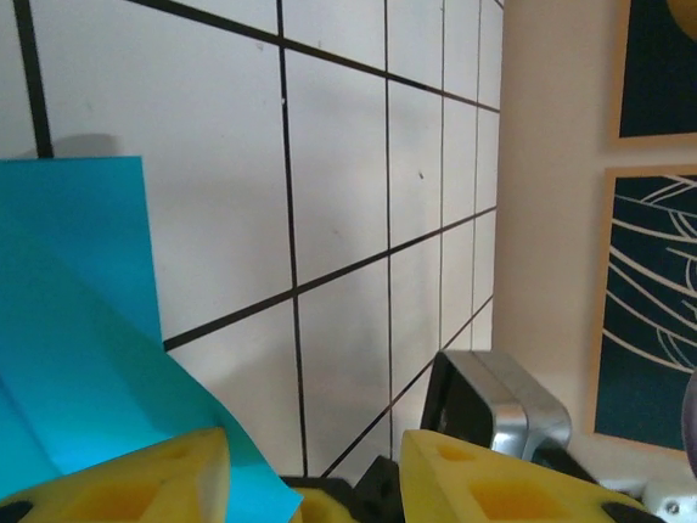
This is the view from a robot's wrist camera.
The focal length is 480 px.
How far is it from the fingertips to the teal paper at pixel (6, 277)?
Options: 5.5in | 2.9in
2.9in

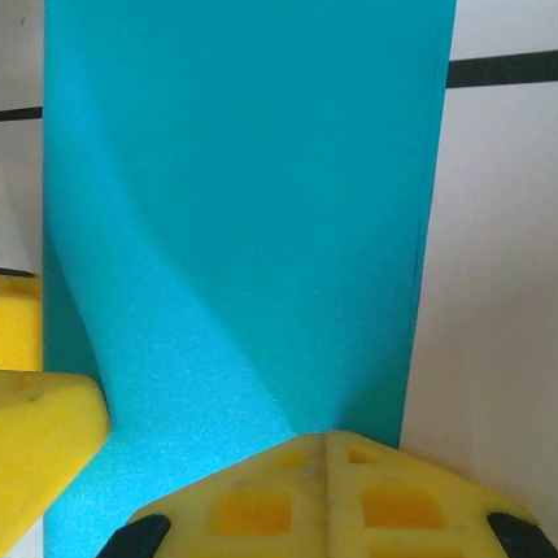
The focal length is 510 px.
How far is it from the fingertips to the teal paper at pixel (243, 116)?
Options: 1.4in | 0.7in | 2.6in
2.6in

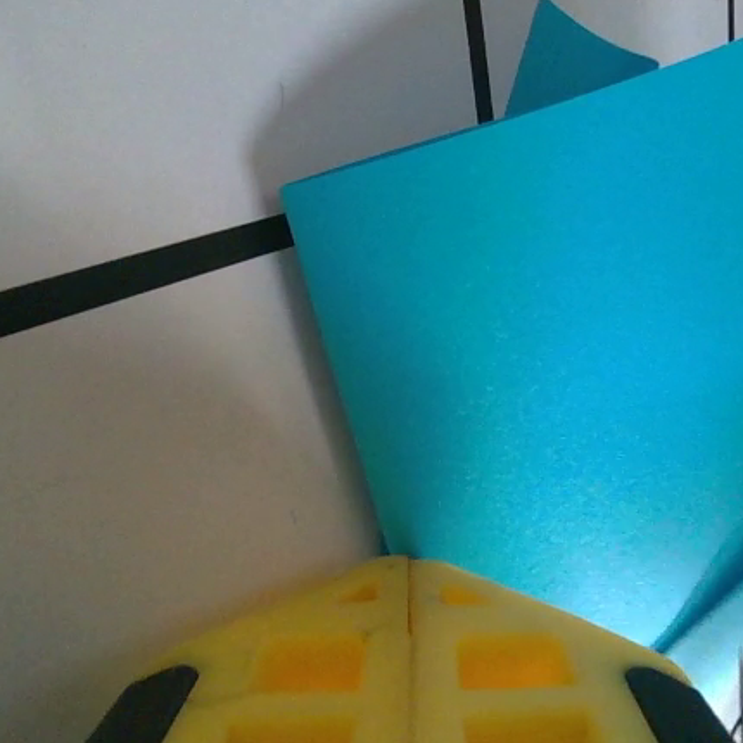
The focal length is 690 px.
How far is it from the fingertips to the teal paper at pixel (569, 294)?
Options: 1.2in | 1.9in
1.9in

